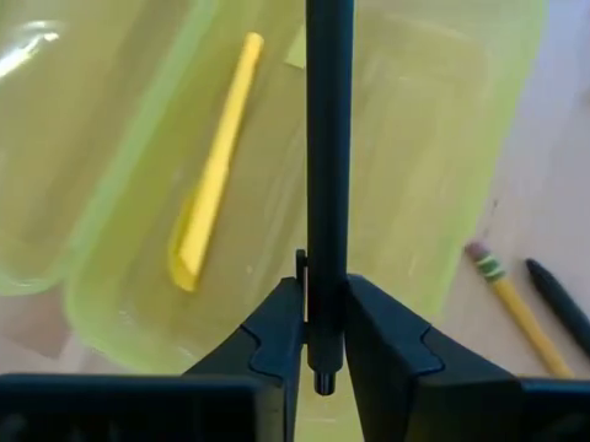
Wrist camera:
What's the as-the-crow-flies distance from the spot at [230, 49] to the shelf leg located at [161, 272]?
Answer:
I can't answer that: there isn't a shelf leg in the photo.
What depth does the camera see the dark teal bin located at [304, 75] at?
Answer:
There isn't a dark teal bin in this view.
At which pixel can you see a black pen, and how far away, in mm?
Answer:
[578, 322], 202 mm
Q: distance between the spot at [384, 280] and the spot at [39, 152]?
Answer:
That's roughly 190 mm.
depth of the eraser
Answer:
Looks like 210 mm.
